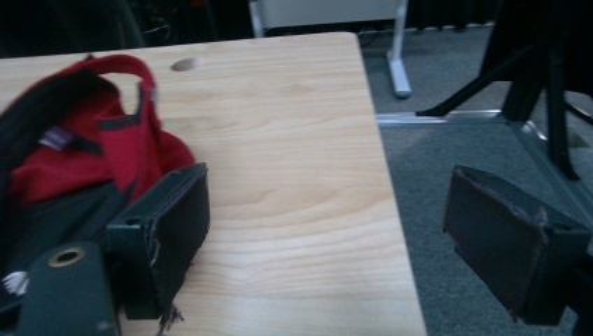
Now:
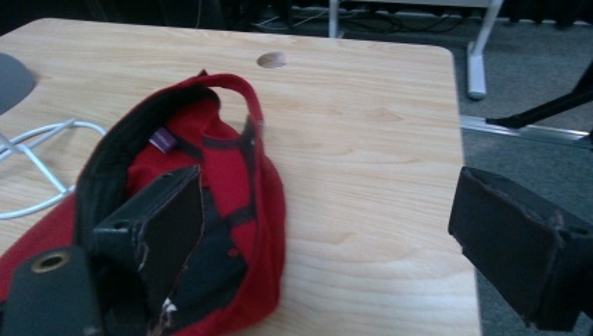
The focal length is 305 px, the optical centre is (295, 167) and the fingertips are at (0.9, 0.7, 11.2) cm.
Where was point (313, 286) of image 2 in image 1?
[234, 245]
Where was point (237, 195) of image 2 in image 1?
[135, 166]
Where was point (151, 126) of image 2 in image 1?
[40, 125]
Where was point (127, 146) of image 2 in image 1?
[11, 147]
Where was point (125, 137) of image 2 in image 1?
[6, 138]
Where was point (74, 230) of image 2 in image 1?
out of view
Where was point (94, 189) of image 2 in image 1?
out of view
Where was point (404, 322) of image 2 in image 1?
[331, 256]
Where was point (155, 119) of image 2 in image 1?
[44, 116]
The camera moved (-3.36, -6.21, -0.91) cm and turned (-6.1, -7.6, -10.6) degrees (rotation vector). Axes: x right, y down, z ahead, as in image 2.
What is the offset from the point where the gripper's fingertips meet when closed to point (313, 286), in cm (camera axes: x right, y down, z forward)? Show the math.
Match in image 1: (234, 245)
Lens distortion: small
With the camera's turn undone = (234, 245) rotated by (6.1, 7.6, 10.6) degrees = (266, 202)
Parallax in y = 202 - 286 = -84 px
Pixels from centre = 202 - 167 = 35 px
Depth = (focal length * move down - pixels from centre * move ahead) / parallax = (305 * (-6.21) - 35 * (-0.91)) / (-84) = (-1894.05 - (-31.85)) / (-84) = -1862.2 / (-84) = 22.2 cm
Right of the camera = (x - centre x) * depth / focal length = (313 - 295) * 22.2 / 305 = 1.3 cm
Down from the camera = (y - centre y) * depth / focal length = (286 - 167) * 22.2 / 305 = 8.7 cm
From the fingertips = (right, down, depth) - fingertips = (1.3, 8.7, 22.2) - (0.9, 0.7, 11.2) = (0.4, 8.0, 11.0) cm
If I closed now, would that point be between the fingertips? no
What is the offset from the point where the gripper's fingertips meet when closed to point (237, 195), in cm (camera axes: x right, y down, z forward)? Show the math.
Match in image 1: (135, 166)
Lens distortion: small
With the camera's turn undone = (135, 166) rotated by (6.1, 7.6, 10.6) degrees = (188, 110)
Parallax in y = 110 - 195 = -85 px
Pixels from centre = 110 - 167 = -57 px
Depth = (focal length * move down - pixels from centre * move ahead) / parallax = (305 * (-6.21) - (-57) * (-0.91)) / (-85) = (-1894.05 - 51.87) / (-85) = -1945.92 / (-85) = 22.9 cm
Right of the camera = (x - centre x) * depth / focal length = (237 - 295) * 22.9 / 305 = -4.4 cm
Down from the camera = (y - centre y) * depth / focal length = (195 - 167) * 22.9 / 305 = 2.1 cm
From the fingertips = (right, down, depth) - fingertips = (-4.4, 2.1, 22.9) - (0.9, 0.7, 11.2) = (-5.3, 1.4, 11.7) cm
If I closed now, would that point be between the fingertips? no
